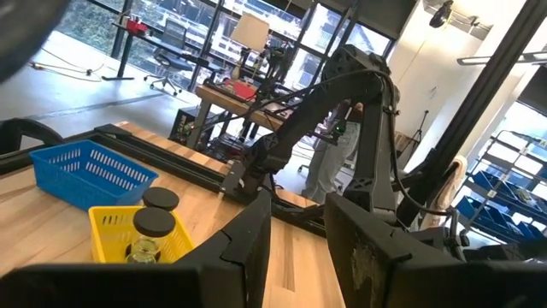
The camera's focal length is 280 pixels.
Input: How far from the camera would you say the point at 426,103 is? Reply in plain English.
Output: 3.89 m.
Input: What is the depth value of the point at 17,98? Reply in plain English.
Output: Approximately 2.47 m.
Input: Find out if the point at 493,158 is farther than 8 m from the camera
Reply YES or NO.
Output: NO
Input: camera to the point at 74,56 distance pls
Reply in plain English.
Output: The point at 74,56 sits about 4.09 m away.
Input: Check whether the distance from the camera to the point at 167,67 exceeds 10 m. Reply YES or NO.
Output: NO
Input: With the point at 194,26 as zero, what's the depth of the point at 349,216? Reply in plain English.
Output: That's about -3.90 m.
